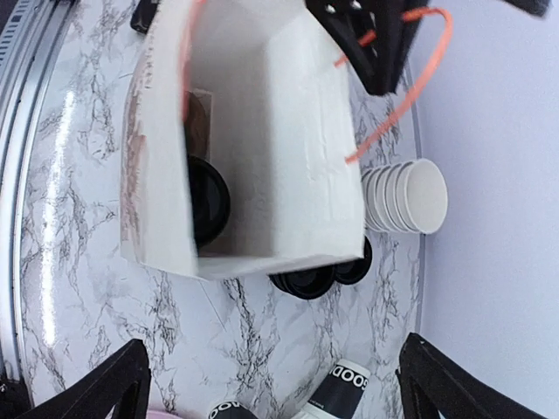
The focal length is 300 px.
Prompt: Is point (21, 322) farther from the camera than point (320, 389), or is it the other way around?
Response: Point (320, 389)

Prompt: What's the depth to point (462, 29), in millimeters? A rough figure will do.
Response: 503 mm

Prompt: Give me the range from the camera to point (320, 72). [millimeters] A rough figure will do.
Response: 219 mm

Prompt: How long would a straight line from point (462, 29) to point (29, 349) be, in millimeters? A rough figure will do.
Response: 989 mm

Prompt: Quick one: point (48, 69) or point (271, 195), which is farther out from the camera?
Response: Point (48, 69)

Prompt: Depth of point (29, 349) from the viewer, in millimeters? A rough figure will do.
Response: 282 mm

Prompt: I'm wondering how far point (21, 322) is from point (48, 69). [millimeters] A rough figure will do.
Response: 361 mm

